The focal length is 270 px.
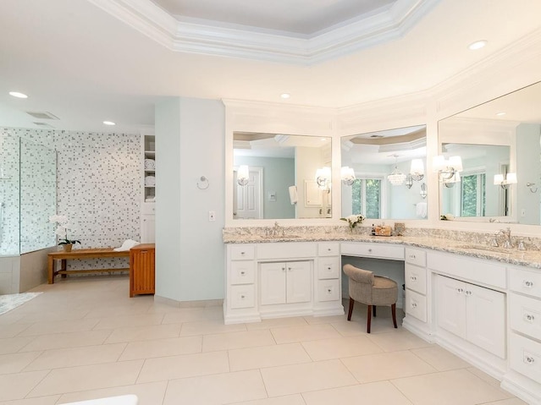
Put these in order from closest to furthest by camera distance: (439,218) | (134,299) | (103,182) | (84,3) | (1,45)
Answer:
1. (84,3)
2. (1,45)
3. (439,218)
4. (134,299)
5. (103,182)

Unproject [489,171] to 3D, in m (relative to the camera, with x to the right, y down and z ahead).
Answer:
(2.10, -0.30, 2.61)

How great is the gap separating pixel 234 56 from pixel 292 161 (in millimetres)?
1578

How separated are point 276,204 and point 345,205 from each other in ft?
3.05

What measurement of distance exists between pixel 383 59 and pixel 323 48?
56 cm

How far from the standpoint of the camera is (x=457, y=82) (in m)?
2.79

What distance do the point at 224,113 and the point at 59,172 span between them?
3484 mm

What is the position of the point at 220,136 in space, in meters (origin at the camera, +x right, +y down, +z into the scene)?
(-0.64, -0.85, 3.50)

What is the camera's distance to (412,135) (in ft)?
10.9

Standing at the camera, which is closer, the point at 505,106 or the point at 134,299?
the point at 505,106

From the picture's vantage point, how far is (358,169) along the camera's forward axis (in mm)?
3621

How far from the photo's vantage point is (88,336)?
8.52ft

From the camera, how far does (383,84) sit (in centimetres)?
299

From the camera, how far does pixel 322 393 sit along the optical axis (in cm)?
179

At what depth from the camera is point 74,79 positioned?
2.90m

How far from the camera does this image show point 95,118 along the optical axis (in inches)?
167

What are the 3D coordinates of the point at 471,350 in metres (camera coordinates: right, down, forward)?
(1.58, 1.17, 2.15)

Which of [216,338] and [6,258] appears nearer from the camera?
[216,338]

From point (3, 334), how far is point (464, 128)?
503 cm

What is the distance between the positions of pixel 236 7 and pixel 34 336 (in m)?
3.48

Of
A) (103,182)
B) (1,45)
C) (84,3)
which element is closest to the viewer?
(84,3)

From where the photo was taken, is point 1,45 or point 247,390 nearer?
point 247,390

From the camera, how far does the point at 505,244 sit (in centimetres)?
230
